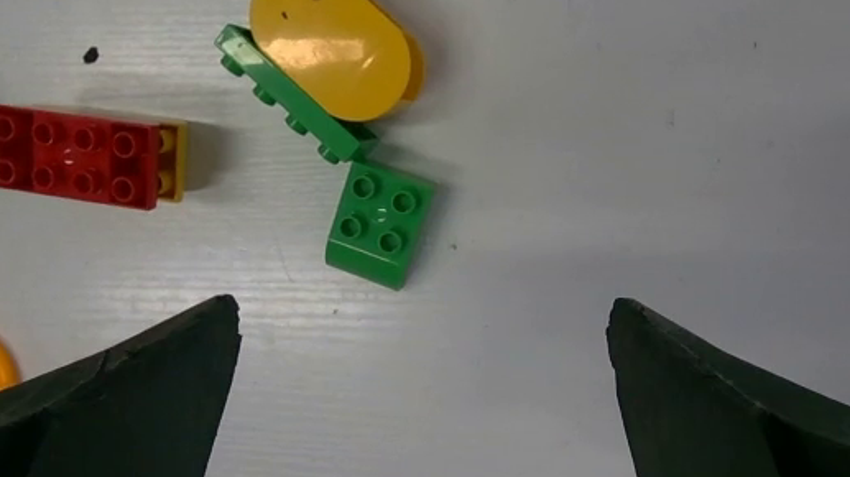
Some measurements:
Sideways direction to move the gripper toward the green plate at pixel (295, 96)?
left
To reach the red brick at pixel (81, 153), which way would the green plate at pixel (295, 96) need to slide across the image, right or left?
left
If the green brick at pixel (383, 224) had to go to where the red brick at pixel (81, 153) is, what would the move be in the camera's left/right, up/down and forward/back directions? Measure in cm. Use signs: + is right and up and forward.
(-11.1, +2.6, -1.0)
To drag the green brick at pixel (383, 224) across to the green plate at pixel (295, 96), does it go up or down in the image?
up
